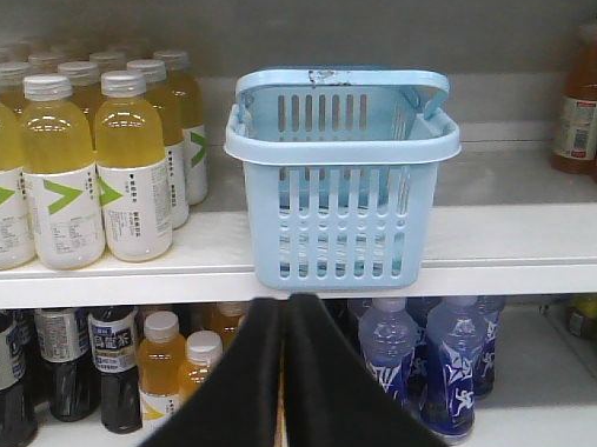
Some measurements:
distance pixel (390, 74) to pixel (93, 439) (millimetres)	606
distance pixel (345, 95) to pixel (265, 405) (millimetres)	634
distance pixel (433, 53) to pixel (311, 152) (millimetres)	471
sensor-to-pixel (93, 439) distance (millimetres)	766
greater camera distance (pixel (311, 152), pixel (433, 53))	pixel (433, 53)
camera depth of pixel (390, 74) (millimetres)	455
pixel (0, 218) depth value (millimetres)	539
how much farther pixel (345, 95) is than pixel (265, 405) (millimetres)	606
